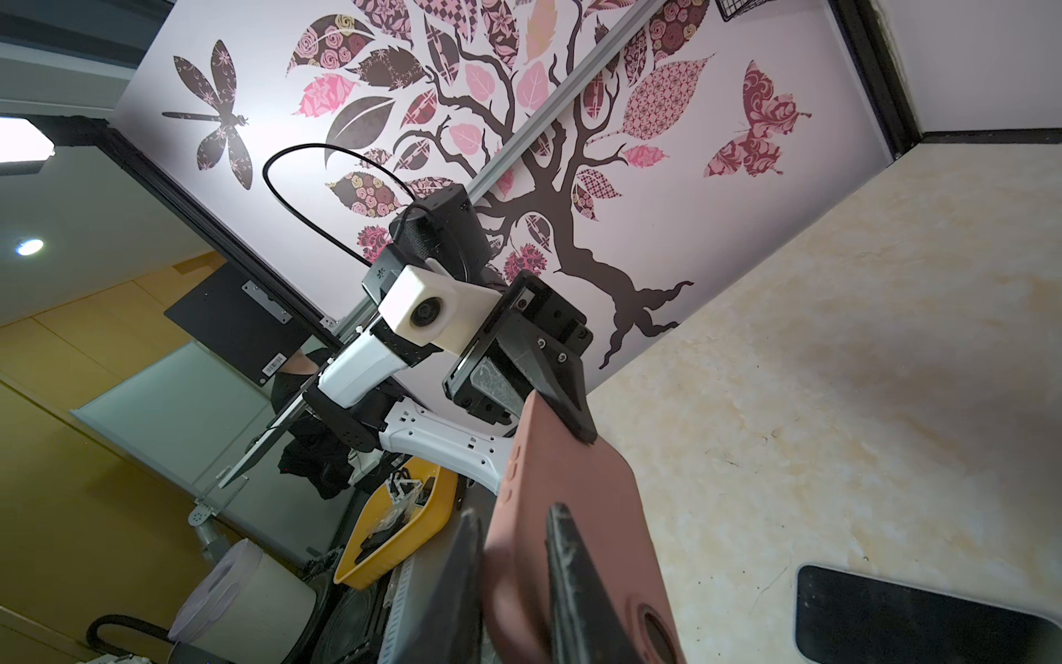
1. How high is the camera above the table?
approx. 44.1 cm
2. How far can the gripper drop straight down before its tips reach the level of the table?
approx. 37.7 cm
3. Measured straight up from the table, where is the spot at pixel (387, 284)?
approx. 43.4 cm
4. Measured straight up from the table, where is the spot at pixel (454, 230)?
approx. 42.4 cm
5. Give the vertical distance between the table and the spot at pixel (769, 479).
approx. 0.0 cm
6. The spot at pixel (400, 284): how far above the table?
approx. 43.0 cm
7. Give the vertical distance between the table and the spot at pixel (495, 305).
approx. 37.4 cm
